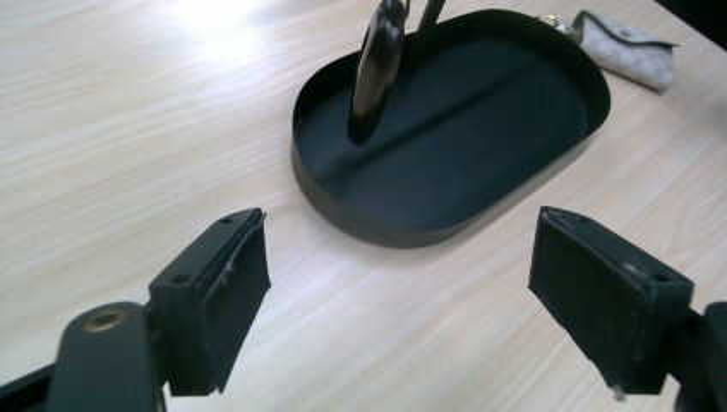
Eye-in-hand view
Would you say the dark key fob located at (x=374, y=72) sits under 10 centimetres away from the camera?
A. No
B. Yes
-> A. No
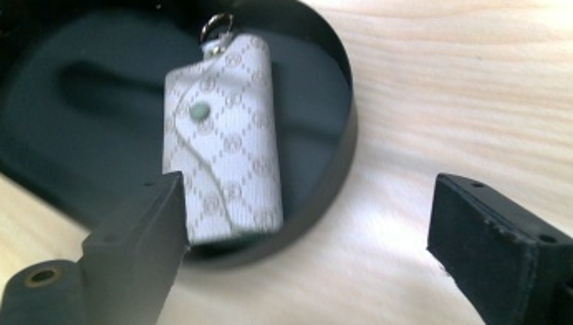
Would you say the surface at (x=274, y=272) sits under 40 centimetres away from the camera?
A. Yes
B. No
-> A. Yes
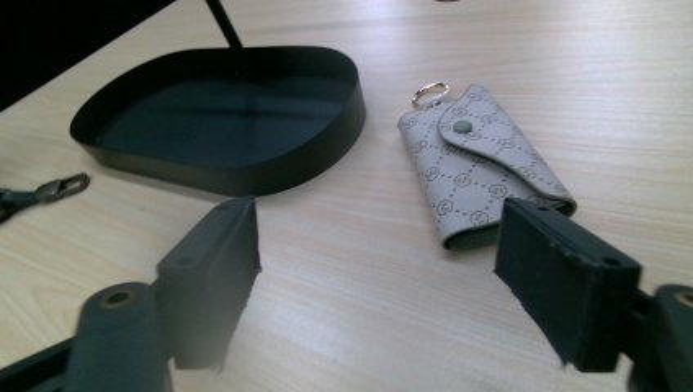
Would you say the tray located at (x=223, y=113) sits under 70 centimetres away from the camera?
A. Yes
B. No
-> A. Yes
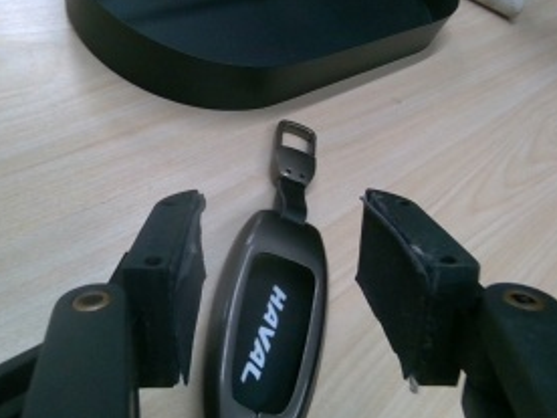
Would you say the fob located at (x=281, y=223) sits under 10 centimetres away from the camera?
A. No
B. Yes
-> A. No
